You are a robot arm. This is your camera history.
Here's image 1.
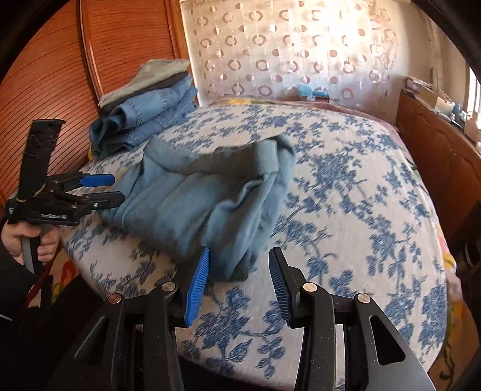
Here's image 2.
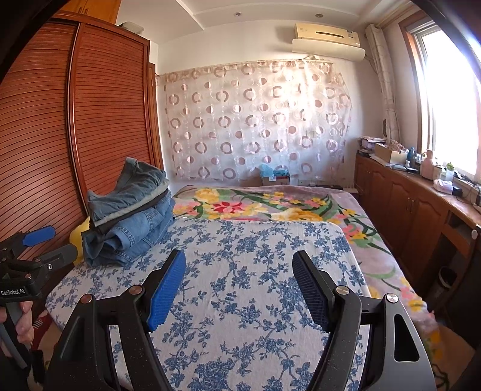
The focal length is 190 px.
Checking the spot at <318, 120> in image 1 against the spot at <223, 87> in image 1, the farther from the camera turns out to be the spot at <223, 87> in image 1.
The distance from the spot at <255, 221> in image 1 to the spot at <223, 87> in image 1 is 236 cm.
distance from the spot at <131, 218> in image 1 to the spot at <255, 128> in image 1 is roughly 25 cm
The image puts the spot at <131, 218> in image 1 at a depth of 16 cm.
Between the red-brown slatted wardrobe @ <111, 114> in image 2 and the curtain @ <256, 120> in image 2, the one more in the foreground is the red-brown slatted wardrobe.
